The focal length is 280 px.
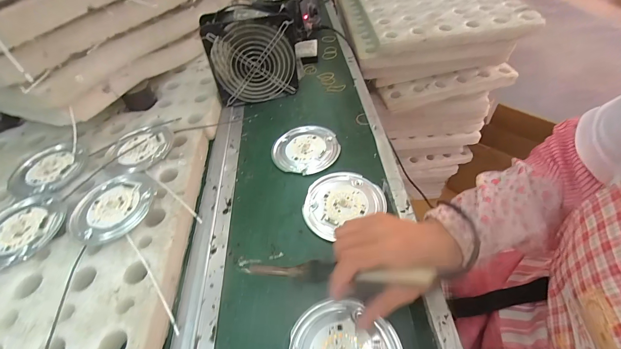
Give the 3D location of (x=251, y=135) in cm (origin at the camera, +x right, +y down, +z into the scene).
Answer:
(-10.5, -7.0, 49.6)

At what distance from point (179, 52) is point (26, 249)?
43.6cm

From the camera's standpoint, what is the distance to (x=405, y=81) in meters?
0.76

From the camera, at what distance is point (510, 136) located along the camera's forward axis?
1.30 metres

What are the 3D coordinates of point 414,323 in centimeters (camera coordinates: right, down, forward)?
(10.1, 14.4, 27.0)

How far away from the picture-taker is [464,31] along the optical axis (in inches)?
24.51

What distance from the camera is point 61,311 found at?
0.28 metres

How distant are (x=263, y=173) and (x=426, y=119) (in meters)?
0.64

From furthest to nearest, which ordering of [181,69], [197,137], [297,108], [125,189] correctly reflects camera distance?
[181,69]
[297,108]
[197,137]
[125,189]

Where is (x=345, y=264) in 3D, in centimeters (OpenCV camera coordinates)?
(3.0, 7.6, 23.5)

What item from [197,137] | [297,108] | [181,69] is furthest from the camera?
[181,69]

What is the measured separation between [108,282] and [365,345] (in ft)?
0.91

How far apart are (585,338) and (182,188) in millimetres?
434

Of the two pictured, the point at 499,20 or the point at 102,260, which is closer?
the point at 102,260

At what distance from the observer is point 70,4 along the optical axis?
40.6 cm

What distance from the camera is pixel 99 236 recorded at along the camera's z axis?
0.33m

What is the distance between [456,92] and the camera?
76.1 centimetres

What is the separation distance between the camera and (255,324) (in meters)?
0.29

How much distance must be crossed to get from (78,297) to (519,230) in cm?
45.1

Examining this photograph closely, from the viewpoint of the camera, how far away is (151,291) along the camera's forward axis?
0.942 feet

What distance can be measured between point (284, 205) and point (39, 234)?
300mm

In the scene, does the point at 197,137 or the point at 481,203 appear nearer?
the point at 481,203
